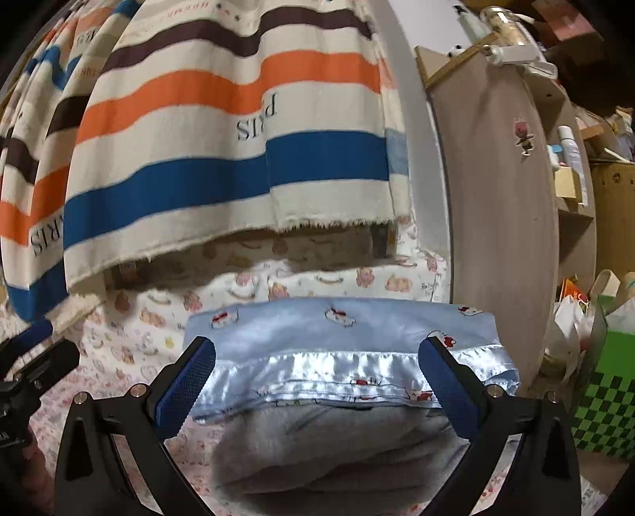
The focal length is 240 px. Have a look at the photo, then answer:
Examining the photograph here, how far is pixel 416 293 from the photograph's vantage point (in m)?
0.373

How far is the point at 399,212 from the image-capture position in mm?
297

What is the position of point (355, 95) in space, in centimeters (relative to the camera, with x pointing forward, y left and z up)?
(26.1, -5.0, 22.8)

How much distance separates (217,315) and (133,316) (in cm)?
19.4

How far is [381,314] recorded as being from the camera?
227mm

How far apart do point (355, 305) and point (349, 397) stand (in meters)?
0.107

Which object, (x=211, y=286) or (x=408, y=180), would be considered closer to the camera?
(x=408, y=180)

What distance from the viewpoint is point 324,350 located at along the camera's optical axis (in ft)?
0.577

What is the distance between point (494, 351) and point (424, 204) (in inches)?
13.20

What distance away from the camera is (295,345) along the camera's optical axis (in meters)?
0.186

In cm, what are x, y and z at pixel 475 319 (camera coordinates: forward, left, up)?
(20.5, -15.8, -5.1)

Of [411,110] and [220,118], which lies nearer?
[220,118]

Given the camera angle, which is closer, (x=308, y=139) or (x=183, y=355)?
(x=183, y=355)

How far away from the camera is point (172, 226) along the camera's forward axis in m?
0.245

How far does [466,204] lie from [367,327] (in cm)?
26.5

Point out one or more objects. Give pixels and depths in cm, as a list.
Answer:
- grey garment (330,448): 11.7 cm
- folded satin pants (341,345): 18.2 cm

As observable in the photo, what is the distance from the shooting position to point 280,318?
0.221m

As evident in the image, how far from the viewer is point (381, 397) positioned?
0.142m
